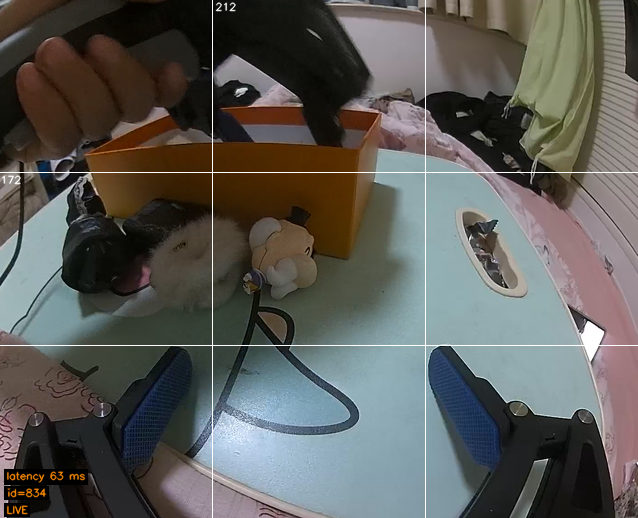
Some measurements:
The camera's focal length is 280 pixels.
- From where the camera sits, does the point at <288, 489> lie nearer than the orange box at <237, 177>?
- yes
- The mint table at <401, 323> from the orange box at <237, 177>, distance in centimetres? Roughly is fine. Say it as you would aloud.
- twelve centimetres
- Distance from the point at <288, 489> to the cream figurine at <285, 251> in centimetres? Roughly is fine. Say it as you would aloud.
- eleven centimetres
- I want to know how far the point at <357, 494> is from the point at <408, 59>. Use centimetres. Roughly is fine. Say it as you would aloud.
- one hundred thirty-seven centimetres
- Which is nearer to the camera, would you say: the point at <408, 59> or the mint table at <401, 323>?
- the mint table at <401, 323>
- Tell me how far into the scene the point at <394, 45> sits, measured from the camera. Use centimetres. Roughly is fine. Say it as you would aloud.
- ninety-four centimetres
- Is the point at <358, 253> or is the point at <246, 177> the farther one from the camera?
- the point at <358, 253>
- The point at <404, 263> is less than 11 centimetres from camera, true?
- no
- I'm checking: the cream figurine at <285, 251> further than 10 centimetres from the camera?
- yes
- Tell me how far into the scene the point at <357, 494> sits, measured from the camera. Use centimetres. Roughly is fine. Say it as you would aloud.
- eight centimetres
